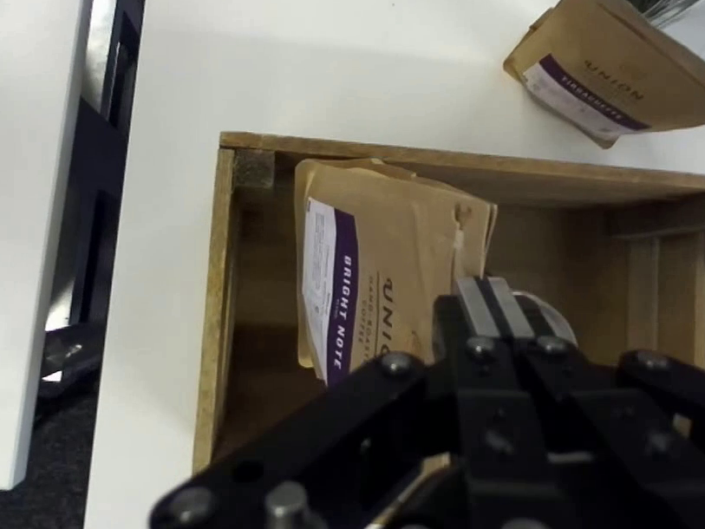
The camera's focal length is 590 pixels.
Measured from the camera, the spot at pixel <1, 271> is 438 mm away.
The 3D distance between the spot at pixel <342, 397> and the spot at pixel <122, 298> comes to 390 mm.
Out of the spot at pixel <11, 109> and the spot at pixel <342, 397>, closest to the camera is the spot at pixel <342, 397>.
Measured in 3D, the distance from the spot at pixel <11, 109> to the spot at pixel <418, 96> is 314 mm.
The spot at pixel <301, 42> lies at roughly 485 mm from the camera.
